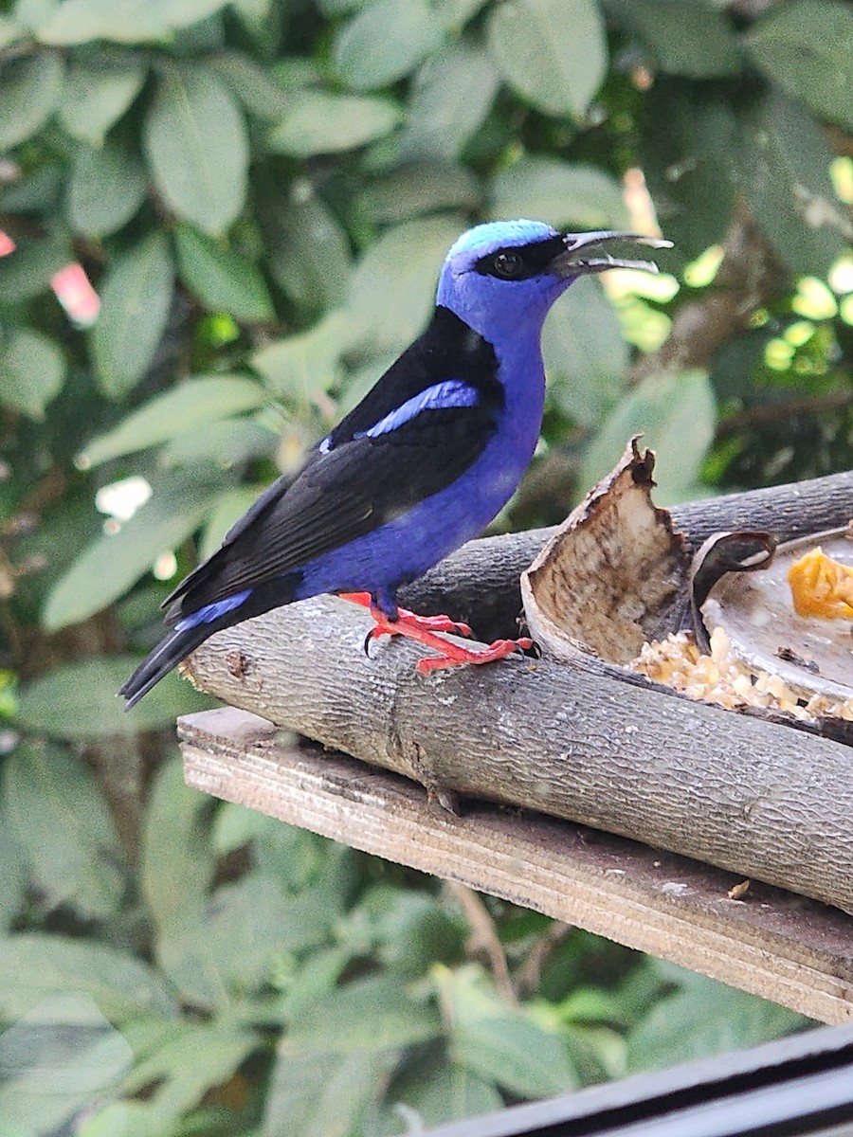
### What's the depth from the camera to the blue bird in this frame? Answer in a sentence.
Relative to the camera, the blue bird sits at a depth of 39.3 cm.

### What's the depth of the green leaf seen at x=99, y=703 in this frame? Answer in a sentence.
Relative to the camera, the green leaf seen at x=99, y=703 sits at a depth of 63.7 cm.

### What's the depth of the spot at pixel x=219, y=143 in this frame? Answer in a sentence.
Relative to the camera, the spot at pixel x=219, y=143 sits at a depth of 60.6 cm.

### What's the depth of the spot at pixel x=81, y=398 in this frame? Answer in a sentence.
Relative to the camera, the spot at pixel x=81, y=398 sits at a depth of 69.4 cm.

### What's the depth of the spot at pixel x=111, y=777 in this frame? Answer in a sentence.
Relative to the camera, the spot at pixel x=111, y=777 sits at a depth of 73.2 cm.

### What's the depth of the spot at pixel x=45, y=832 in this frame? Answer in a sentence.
Relative to the camera, the spot at pixel x=45, y=832 sits at a depth of 64.8 cm.

